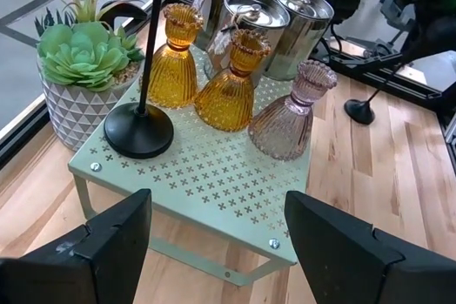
Prompt: In which horizontal direction in the image should the gripper be moved to increase its clearance from the black holder at (139, 131)?
Response: Right.

Prompt: The silvery cylindrical holders at (285, 25) doesn't move. Which way, right or left, does the pale green stand at (202, 188) need to travel in the image to reach it?
Response: Right.

Prompt: Does the silvery cylindrical holders at (285, 25) need to move down or up in the image so that it reaches the pale green stand at (202, 188)?
Response: Down.

